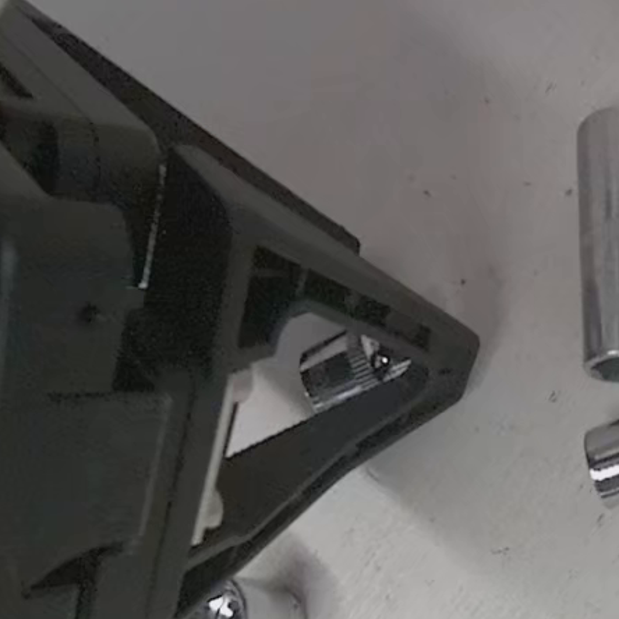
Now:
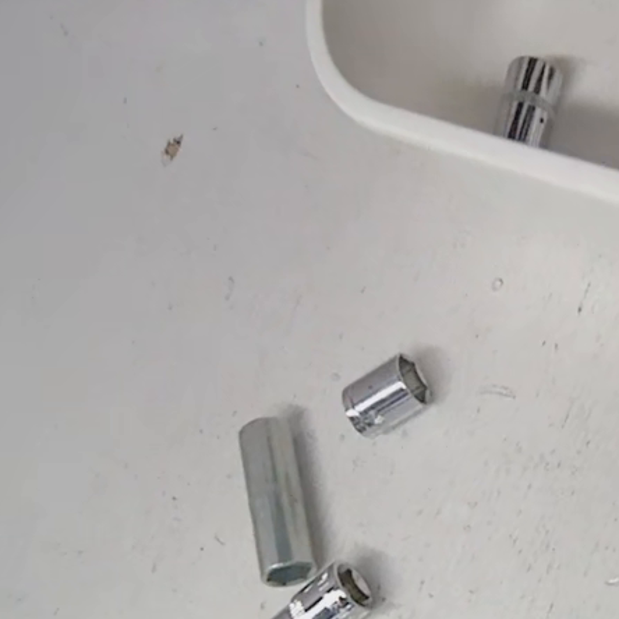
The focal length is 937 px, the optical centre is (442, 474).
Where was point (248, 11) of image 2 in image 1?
out of view
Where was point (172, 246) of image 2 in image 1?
out of view
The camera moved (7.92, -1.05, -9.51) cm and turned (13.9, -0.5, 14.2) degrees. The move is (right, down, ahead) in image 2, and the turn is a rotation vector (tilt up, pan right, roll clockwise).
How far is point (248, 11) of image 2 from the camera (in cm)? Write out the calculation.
In image 1: out of view, so can't triangulate
Depth by eye ≈ 35.0 cm
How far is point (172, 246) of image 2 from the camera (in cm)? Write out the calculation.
In image 1: out of view, so can't triangulate
Depth by eye ≈ 33.8 cm
